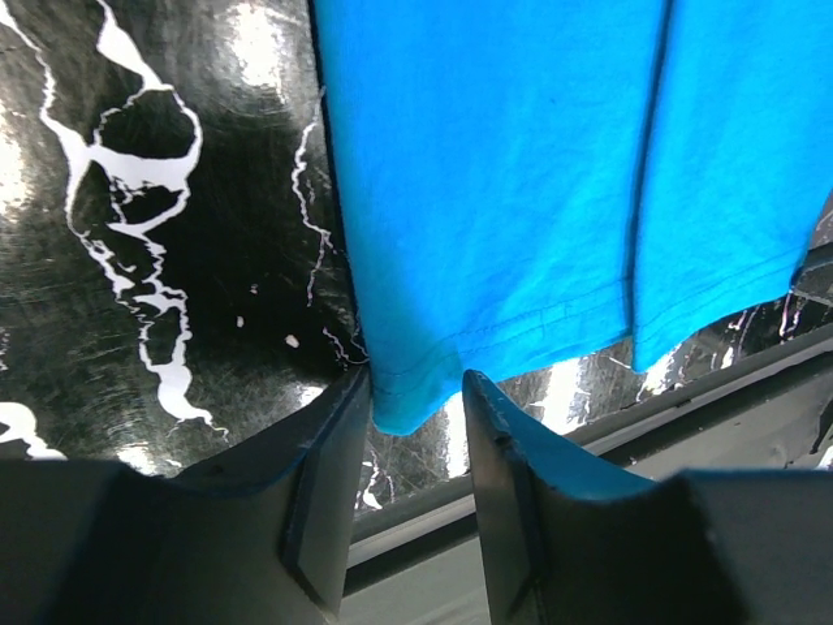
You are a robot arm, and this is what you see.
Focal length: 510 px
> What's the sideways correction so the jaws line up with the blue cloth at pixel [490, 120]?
20 millimeters right
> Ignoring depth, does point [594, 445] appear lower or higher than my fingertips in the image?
lower
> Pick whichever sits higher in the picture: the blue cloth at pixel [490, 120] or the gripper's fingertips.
the blue cloth at pixel [490, 120]
